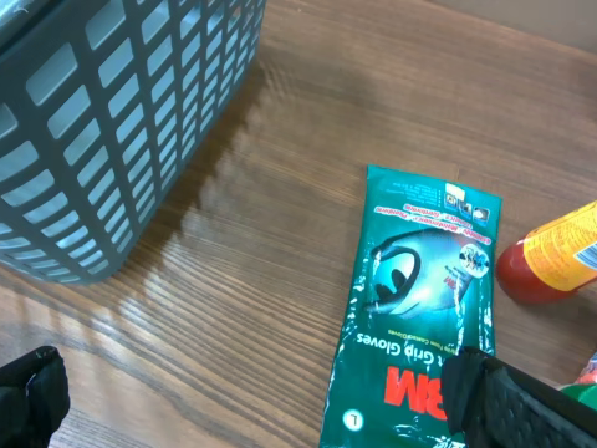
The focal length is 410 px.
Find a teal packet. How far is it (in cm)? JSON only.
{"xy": [418, 309], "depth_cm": 35.6}
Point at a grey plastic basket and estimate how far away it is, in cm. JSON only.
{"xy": [31, 141], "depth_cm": 16.7}
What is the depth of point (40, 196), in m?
0.20
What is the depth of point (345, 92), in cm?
49.1
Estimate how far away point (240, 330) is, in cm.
35.5
